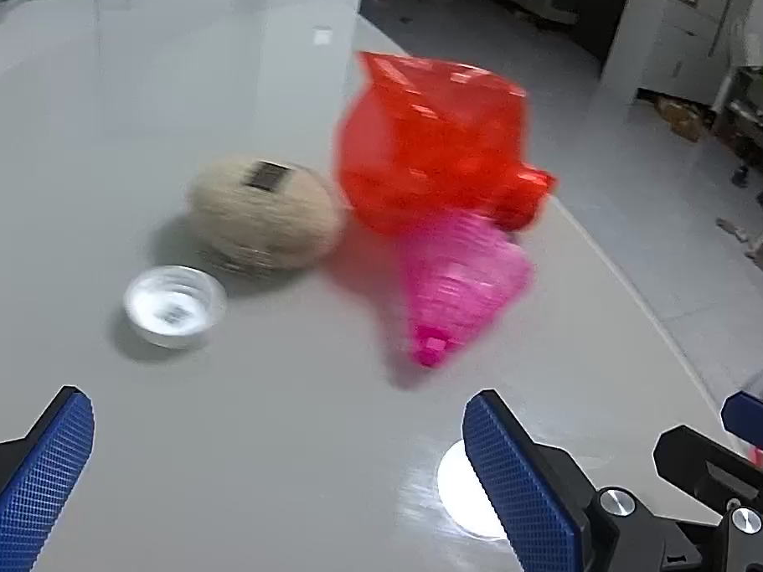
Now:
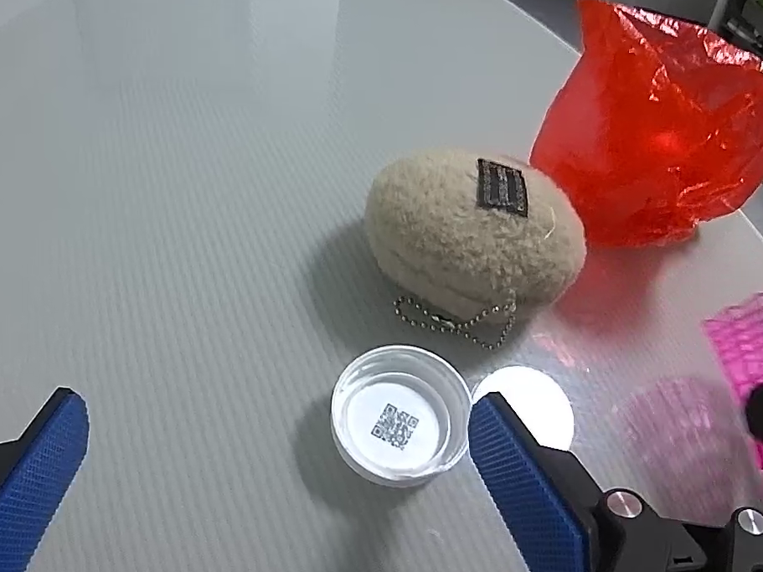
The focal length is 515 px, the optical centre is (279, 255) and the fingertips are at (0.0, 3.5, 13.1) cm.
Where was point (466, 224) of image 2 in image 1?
[230, 195]
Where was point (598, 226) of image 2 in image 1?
[376, 217]
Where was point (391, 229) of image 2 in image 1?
[192, 199]
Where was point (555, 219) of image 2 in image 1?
[301, 196]
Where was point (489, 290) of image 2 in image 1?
[244, 237]
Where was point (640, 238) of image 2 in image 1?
[405, 224]
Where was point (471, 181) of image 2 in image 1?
[245, 172]
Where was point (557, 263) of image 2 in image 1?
[293, 223]
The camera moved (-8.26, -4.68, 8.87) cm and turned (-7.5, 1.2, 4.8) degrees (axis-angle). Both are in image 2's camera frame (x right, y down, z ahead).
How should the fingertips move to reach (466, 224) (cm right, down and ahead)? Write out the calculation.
Same point in image 1: (230, 195)
Lens distortion: small
Corrected for the turn = (230, 195) rotated by (7.5, -1.2, -4.8) degrees = (210, 130)
Parallax in x = 210 - 466 = -256 px
Pixels from centre = 210 - 279 = -69 px
Depth = (focal length * move right - pixels from centre * move ahead) / parallax = (515 * (-8.26) - (-69) * 8.87) / (-256) = (-4253.9 - (-612.03)) / (-256) = -3641.87 / (-256) = 14.2 cm
Right of the camera ~ 5.4 cm
Down from the camera ~ -0.9 cm
Offset = (right, down, depth) - fingertips = (5.4, -0.9, 14.2) - (0.0, 3.5, 13.1) = (5.4, -4.4, 1.1) cm
Between the fingers? no
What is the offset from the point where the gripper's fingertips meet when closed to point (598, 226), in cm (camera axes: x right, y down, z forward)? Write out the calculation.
Same point in image 1: (376, 217)
Lens distortion: too large to triangulate
Depth ~ 17.0 cm
Right of the camera ~ 12.2 cm
Down from the camera ~ -1.1 cm
Offset = (right, down, depth) - fingertips = (12.2, -1.1, 17.0) - (0.0, 3.5, 13.1) = (12.2, -4.6, 3.9) cm
Between the fingers? no
